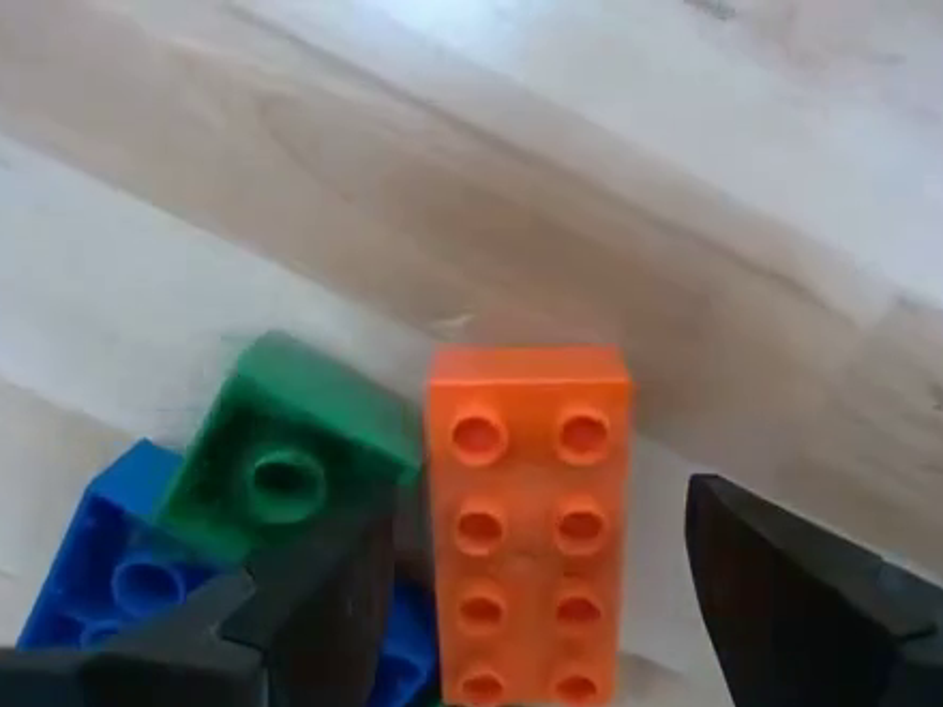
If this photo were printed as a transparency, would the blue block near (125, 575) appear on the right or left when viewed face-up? Left
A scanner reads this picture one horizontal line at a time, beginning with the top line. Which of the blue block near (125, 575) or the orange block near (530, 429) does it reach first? The orange block
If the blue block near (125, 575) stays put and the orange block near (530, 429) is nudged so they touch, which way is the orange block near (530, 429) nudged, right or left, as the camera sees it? Left
